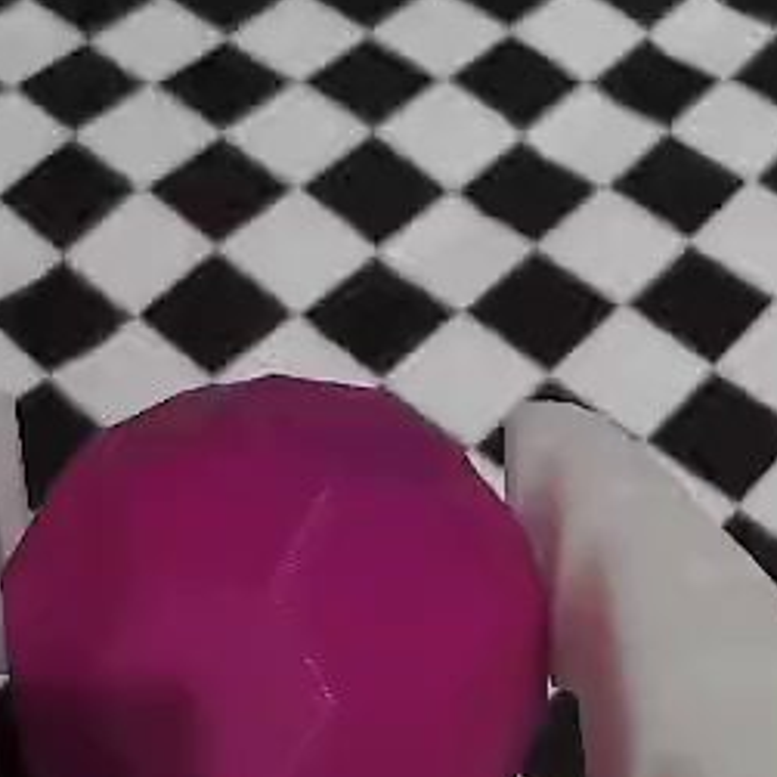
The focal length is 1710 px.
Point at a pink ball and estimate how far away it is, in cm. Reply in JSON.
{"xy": [277, 614], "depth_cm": 9.2}
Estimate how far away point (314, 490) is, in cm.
9.8
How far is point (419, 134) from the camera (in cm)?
33.1
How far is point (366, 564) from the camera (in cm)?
9.6
